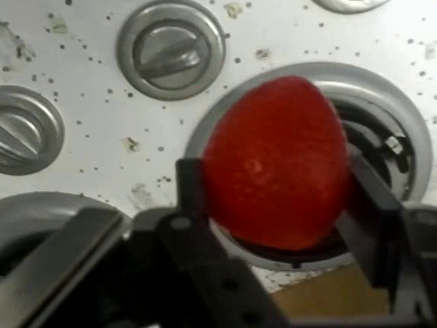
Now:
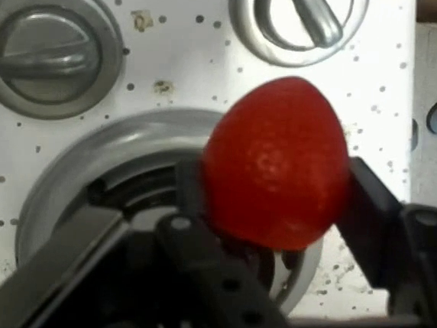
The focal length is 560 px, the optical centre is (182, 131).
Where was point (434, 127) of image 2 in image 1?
out of view
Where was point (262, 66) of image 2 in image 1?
[338, 17]
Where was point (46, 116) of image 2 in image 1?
[181, 97]
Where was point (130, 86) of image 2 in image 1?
[237, 60]
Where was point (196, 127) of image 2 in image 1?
hidden
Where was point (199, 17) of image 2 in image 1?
out of view
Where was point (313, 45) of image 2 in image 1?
out of view
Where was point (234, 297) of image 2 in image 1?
on the gripper
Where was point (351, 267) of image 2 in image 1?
out of view
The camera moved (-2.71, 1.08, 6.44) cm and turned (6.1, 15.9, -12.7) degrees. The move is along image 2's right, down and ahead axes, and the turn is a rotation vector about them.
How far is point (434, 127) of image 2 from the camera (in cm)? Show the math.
In image 1: out of view, so can't triangulate
Depth by eye ≈ 103.3 cm
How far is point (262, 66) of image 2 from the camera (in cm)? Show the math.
In image 1: (338, 17)
Lens distortion: small
With the camera's turn undone = (338, 17) rotated by (-6.1, -15.9, 12.7) degrees = (192, 99)
Shift in x = 192 - 262 = -70 px
Pixels from centre = 192 - 182 = 10 px
Depth = (focal length · move right - pixels from centre · move ahead) / shift = (560 · (-2.71) - 10 · 6.44) / (-70) = (-1517.6 - 64.4) / (-70) = -1582 / (-70) = 22.6 cm
